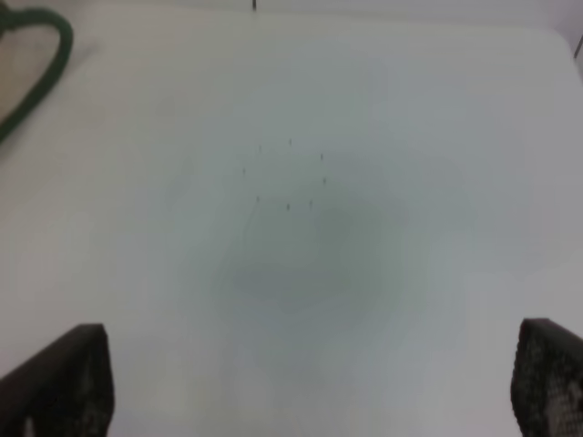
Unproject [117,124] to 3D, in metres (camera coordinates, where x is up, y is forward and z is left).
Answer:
(0.093, 0.544, 0.172)

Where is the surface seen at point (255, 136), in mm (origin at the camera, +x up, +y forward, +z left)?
(80, 535, 37)

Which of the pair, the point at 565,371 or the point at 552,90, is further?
the point at 552,90

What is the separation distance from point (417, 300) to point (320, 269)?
79 mm

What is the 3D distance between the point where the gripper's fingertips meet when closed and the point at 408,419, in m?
0.279

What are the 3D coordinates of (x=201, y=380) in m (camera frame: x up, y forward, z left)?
(-0.112, 0.386, 0.064)

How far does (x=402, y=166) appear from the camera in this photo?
0.513m

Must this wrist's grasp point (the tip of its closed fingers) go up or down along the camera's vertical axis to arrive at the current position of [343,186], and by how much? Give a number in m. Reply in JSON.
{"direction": "up", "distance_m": 0.060}

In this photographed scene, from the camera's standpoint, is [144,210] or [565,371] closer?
[565,371]

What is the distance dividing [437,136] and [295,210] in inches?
6.52

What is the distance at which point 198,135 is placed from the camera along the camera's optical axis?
53.6cm

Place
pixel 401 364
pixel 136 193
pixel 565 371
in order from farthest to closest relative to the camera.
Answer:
pixel 136 193 > pixel 401 364 > pixel 565 371

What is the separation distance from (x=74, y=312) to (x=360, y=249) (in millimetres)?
226

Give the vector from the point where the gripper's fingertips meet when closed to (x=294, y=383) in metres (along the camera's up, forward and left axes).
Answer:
(-0.084, 0.265, 0.002)

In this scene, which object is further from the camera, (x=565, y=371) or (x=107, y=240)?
(x=107, y=240)

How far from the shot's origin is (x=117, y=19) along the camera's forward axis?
65.5cm

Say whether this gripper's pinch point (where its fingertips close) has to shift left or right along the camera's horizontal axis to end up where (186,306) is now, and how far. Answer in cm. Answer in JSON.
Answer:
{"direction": "left", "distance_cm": 8.4}

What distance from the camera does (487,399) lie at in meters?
0.380

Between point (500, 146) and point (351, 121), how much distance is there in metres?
0.143

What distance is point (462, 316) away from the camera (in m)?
0.418

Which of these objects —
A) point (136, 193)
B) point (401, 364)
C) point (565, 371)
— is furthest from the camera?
point (136, 193)

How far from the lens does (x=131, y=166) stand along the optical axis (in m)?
0.511

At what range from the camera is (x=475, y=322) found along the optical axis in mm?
415

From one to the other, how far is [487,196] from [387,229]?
3.90 inches

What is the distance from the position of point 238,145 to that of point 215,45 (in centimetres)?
16.0

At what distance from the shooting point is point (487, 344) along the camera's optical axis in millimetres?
404

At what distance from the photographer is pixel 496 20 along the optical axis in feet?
2.143
